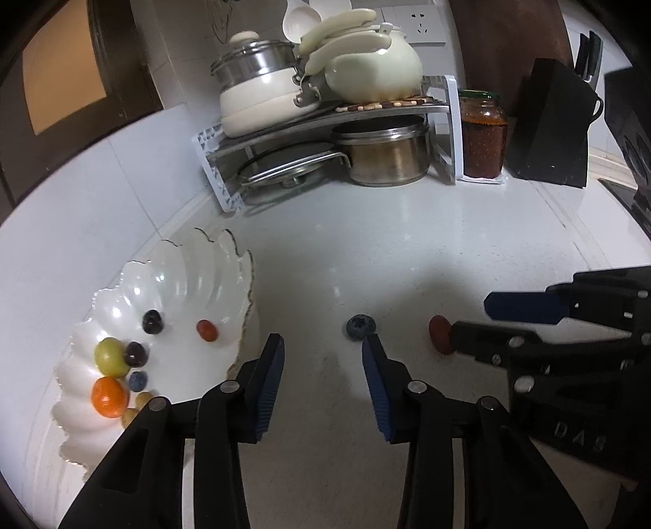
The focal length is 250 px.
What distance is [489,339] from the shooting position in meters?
0.10

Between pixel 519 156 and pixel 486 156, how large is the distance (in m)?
0.09

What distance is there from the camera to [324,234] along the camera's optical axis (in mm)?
314

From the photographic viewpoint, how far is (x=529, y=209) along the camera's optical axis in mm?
251

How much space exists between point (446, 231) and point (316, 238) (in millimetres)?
158

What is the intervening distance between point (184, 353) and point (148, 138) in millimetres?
350

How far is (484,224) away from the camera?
25.2 centimetres

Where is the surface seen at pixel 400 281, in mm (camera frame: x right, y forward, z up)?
(73, 226, -5)

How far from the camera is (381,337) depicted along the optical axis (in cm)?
18.9

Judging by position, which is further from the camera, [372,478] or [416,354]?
[416,354]

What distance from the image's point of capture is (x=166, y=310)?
26.6cm

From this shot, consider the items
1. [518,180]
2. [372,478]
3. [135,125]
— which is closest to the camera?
[372,478]

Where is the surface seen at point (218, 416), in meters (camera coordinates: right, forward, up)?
(-0.031, 0.061, -0.041)

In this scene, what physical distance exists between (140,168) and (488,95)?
0.55 metres

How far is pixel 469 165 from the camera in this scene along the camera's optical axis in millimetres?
324

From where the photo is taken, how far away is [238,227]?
1.309 ft

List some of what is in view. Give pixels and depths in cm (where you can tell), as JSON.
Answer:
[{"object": "white scalloped bowl", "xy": [212, 277], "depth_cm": 25.1}, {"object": "black knife block", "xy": [553, 126]}, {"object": "metal rack", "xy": [453, 121], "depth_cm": 25.3}, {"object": "dark red oval fruit", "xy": [440, 335], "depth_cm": 16.2}, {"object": "blueberry", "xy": [361, 326], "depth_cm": 18.7}]

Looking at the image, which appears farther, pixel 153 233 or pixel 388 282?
pixel 153 233
